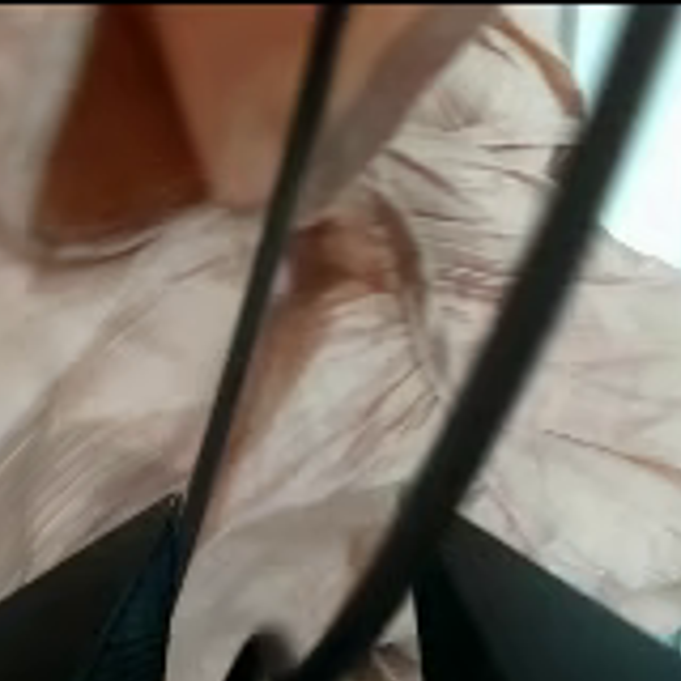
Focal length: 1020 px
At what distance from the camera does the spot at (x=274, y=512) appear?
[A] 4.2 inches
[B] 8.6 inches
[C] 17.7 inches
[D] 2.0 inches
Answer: B
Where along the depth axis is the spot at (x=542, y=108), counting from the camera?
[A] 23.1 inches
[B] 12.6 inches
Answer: B
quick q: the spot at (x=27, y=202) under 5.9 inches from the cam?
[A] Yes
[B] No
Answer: B
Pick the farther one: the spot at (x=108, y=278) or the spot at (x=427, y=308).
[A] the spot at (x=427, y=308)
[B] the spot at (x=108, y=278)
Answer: A
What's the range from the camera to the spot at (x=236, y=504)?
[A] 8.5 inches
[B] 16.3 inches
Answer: A
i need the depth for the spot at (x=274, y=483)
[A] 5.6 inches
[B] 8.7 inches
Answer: B
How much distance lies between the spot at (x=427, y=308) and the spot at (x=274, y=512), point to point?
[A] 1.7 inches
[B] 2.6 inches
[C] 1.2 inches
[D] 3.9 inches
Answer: B
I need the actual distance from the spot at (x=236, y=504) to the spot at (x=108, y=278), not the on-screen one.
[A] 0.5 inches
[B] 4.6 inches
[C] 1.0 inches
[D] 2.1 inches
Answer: D
